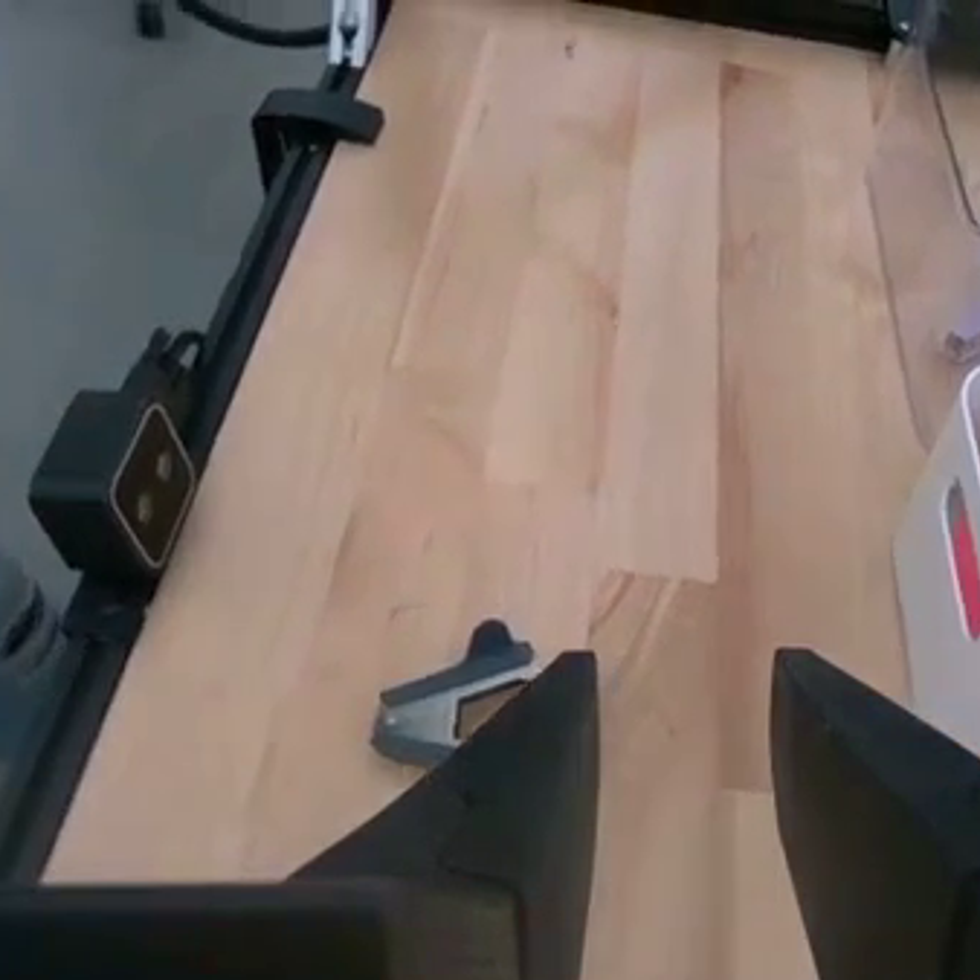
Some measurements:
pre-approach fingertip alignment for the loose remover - 2.4 inches left, 3.8 inches down
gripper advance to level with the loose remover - 6.4 inches
